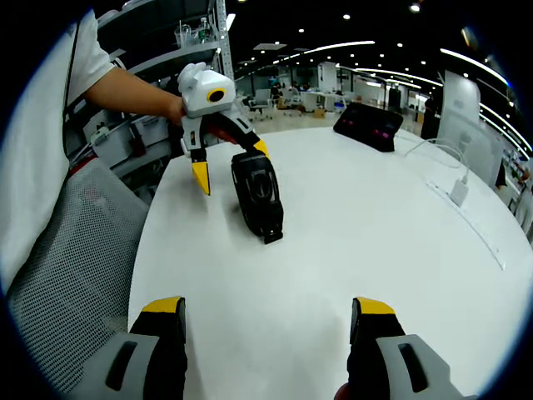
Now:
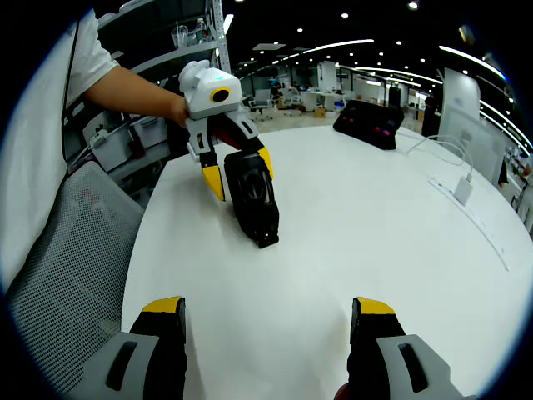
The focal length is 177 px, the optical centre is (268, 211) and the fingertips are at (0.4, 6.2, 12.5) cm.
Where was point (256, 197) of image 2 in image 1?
[263, 196]
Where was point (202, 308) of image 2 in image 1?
[204, 308]
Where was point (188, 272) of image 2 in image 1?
[194, 269]
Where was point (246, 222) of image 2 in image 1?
[253, 219]
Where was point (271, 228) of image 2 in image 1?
[276, 226]
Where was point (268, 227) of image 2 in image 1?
[273, 224]
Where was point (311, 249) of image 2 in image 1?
[313, 247]
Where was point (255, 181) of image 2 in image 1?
[262, 180]
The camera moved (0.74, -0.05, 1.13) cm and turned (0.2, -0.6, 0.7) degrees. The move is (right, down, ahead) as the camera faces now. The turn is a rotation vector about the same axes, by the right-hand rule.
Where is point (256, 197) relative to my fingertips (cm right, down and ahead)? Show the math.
Match in image 1: (263, 196)
Lens distortion: small
With the camera's turn undone = (263, 196) rotated by (-0.2, 0.6, -0.7) degrees = (265, 197)
Parallax in x = 265 - 256 = 9 px, too small to triangulate
Depth ≈ 17.6 cm
Right of the camera = (x - centre x) × depth / focal length = (256 - 268) × 17.6 / 177 = -1.2 cm
Down from the camera = (y - centre y) × depth / focal length = (197 - 211) × 17.6 / 177 = -1.4 cm
Offset = (right, down, depth) - fingertips = (-1.2, -1.4, 17.6) - (0.4, 6.2, 12.5) = (-1.6, -7.6, 5.1) cm
Would closing now pinch that exact spot? no
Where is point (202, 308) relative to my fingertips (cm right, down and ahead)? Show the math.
Match in image 1: (204, 308)
Lens distortion: too large to triangulate
Depth ≈ 14.4 cm
Right of the camera ≈ -6.4 cm
Down from the camera ≈ 9.4 cm
Offset = (right, down, depth) - fingertips = (-6.4, 9.4, 14.4) - (0.4, 6.2, 12.5) = (-6.8, 3.2, 1.9) cm
Would closing now pinch that exact spot? no
